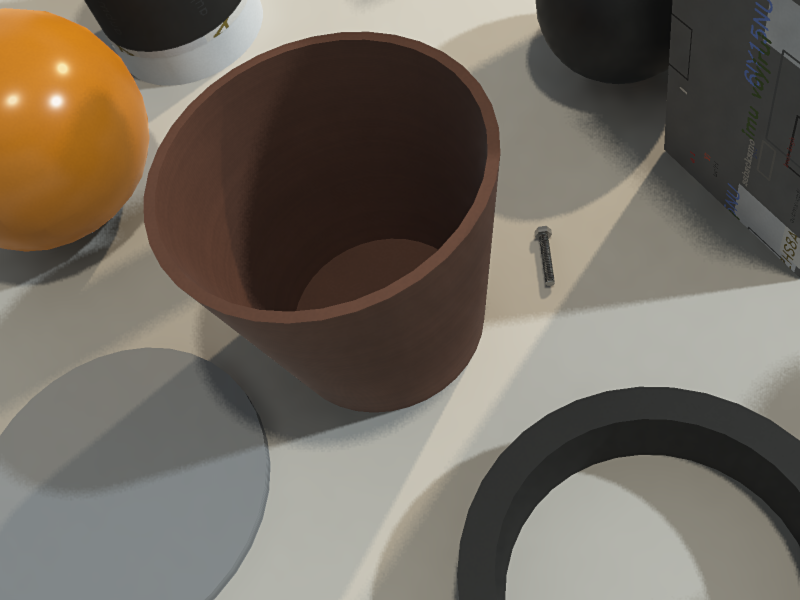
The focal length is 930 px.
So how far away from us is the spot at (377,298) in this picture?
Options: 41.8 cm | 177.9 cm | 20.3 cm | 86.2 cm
20.3 cm
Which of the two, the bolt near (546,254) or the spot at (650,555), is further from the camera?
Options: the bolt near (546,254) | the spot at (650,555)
the bolt near (546,254)
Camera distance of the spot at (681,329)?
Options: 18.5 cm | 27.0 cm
27.0 cm
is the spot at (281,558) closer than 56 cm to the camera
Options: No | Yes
Yes
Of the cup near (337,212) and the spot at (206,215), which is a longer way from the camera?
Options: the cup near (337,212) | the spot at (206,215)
the cup near (337,212)
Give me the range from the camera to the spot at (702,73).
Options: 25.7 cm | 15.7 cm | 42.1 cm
25.7 cm
